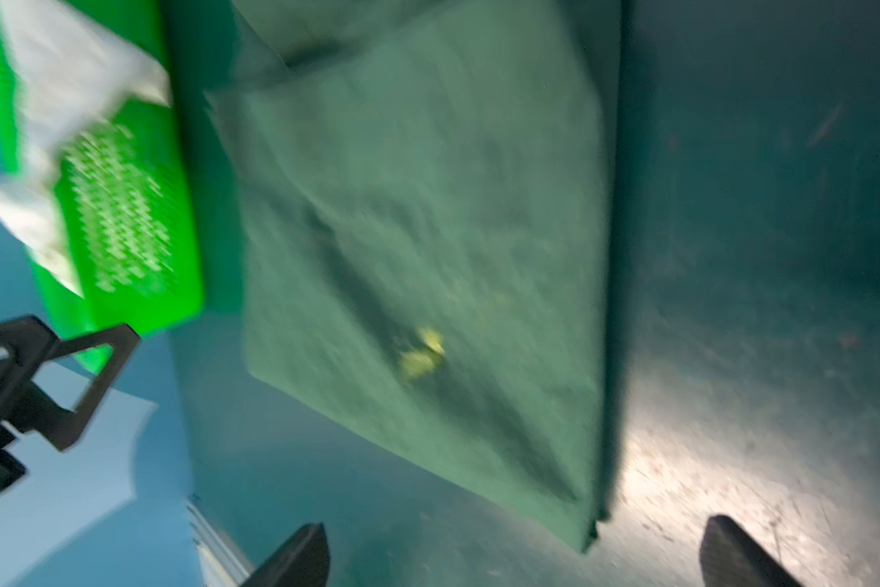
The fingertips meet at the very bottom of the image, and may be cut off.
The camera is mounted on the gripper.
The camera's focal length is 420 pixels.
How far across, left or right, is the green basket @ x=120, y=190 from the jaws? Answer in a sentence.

Seen from the wrist camera, the green basket @ x=120, y=190 is offset from the fingertips by 31.2 cm to the left.

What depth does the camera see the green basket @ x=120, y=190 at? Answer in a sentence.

Seen from the camera, the green basket @ x=120, y=190 lies at a depth of 34.9 cm.

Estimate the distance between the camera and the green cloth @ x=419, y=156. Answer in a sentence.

In camera coordinates, the green cloth @ x=419, y=156 has a depth of 18.7 cm.

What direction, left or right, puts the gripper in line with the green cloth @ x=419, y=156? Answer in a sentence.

For alignment with the green cloth @ x=419, y=156, the direction of travel is left.

